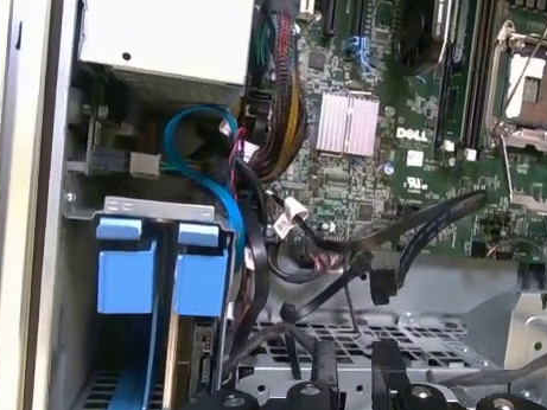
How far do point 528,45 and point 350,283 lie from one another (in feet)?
0.796

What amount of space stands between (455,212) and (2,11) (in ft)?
1.157

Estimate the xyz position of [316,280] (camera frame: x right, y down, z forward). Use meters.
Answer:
(0.033, 0.058, 0.360)

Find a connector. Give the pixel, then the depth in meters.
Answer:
(380,281), 0.363 meters

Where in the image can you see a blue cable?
(171, 143)

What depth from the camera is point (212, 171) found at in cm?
27.6

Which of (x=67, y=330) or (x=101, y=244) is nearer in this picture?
(x=101, y=244)

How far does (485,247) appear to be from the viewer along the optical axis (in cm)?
36.5

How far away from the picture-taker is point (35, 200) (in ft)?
1.108

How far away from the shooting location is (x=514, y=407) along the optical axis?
102mm

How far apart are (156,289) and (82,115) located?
0.080 metres

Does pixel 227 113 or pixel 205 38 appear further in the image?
pixel 227 113

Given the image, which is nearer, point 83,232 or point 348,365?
point 83,232

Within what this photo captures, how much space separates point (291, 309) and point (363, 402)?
91 millimetres

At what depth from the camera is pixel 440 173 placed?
364 millimetres

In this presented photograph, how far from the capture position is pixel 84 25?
18.0cm

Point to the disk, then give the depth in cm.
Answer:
(202,354), 21.1 cm

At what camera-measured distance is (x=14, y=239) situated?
1.100 feet

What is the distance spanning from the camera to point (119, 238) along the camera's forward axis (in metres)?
0.193

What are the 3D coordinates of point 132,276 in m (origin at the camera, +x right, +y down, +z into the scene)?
(-0.058, 0.030, 0.199)
